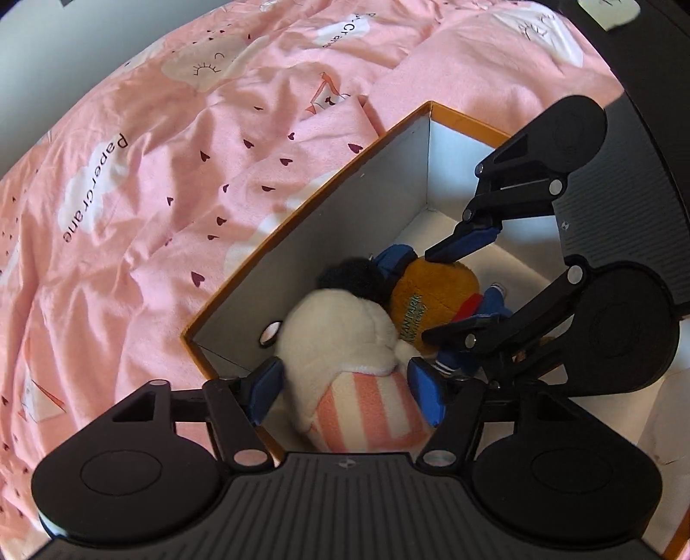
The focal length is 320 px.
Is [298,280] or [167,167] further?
[167,167]

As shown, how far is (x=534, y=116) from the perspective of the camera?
21.3 centimetres

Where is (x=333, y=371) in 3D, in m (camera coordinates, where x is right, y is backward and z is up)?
(-0.005, -0.131, -0.035)

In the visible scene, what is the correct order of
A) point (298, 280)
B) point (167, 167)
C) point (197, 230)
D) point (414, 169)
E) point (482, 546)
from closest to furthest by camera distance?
1. point (482, 546)
2. point (298, 280)
3. point (414, 169)
4. point (197, 230)
5. point (167, 167)

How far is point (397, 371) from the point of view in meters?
0.135

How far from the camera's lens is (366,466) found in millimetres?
55

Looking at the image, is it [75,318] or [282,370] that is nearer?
[282,370]

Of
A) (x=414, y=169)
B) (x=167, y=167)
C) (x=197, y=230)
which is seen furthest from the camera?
(x=167, y=167)

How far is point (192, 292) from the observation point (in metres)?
0.226

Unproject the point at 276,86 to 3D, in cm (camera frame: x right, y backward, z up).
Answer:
(-9.2, -35.9, 26.6)

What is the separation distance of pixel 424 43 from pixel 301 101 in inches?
6.69

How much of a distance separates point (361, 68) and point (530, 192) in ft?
1.158

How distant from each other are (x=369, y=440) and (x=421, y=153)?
199 millimetres

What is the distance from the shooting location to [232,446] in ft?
0.202

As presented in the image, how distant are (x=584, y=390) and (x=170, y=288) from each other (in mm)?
267

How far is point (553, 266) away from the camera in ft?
0.694

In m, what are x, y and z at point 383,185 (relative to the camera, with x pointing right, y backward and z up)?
(0.025, -0.211, 0.069)

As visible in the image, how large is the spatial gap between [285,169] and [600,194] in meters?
0.262

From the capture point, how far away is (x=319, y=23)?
49.4 centimetres

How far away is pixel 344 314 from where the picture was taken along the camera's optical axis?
0.501 ft

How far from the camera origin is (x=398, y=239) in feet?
0.866

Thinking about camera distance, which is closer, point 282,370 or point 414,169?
point 282,370

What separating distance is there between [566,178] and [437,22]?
55.2cm
